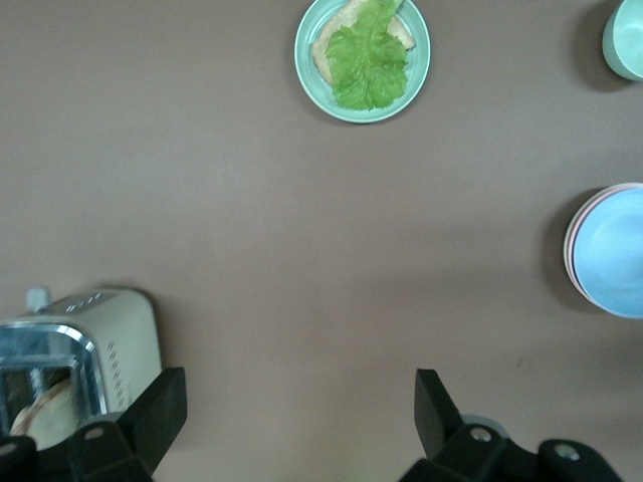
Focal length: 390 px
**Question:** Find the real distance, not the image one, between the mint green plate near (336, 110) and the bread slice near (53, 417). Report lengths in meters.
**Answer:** around 0.548 m

